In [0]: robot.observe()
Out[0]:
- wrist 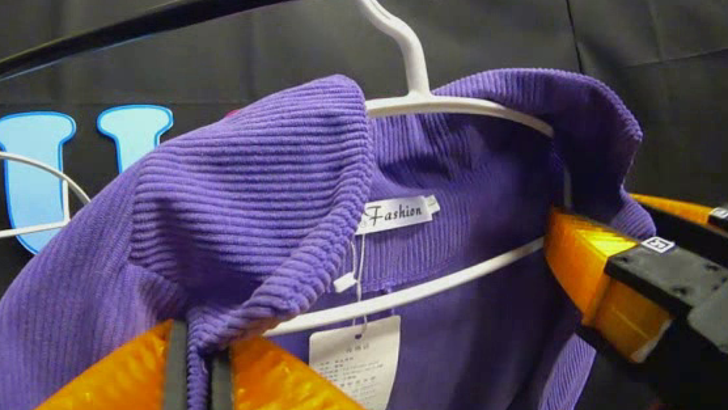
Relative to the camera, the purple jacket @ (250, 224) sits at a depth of 12 cm.
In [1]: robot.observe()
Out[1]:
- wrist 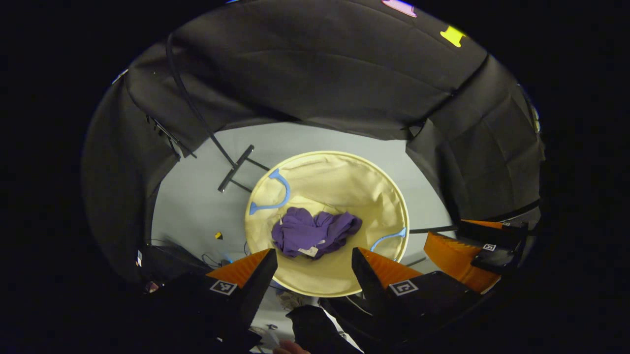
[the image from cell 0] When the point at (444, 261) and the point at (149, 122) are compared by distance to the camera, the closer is the point at (444, 261).
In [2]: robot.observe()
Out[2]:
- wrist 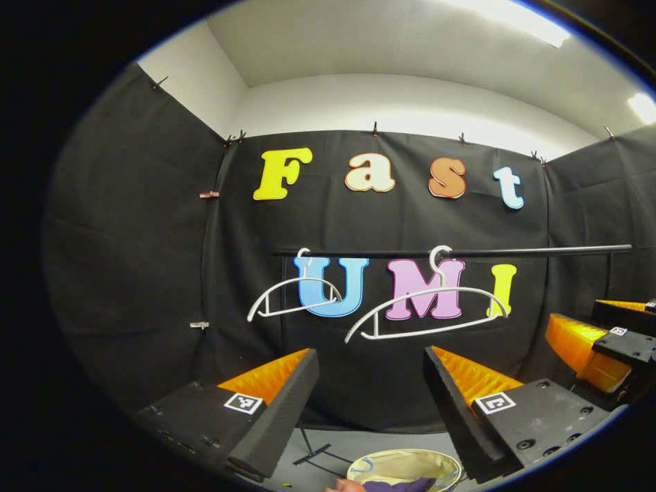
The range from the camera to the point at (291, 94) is 132 cm.
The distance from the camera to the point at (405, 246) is 96 cm.
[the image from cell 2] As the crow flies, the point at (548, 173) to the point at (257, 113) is 203 cm.
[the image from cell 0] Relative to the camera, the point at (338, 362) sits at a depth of 19 cm.
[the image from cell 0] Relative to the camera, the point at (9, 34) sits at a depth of 48 cm.
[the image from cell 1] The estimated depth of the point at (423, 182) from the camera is 103 cm.
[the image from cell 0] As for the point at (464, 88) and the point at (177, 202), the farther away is the point at (464, 88).
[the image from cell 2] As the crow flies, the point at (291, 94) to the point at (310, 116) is 46 cm.
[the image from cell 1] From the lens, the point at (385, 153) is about 104 cm away.
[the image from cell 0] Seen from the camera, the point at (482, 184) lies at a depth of 23 cm.
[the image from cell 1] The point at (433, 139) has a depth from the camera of 96 cm.
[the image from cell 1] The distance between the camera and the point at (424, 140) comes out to 103 cm.
